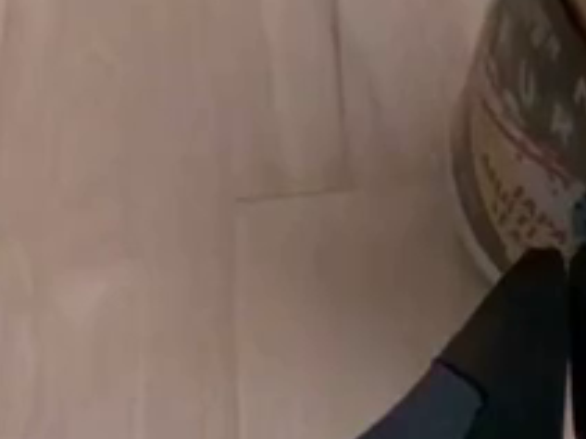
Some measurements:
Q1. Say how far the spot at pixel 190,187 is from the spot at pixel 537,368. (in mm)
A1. Approximately 106 mm.

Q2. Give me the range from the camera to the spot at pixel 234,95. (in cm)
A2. Approximately 17.7 cm.

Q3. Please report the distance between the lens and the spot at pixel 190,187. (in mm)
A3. Approximately 170 mm.

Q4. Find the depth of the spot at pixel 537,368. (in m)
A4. Approximately 0.072 m.

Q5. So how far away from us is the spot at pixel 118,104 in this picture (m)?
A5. Approximately 0.179 m.

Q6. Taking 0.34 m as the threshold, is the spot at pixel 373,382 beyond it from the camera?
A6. No.

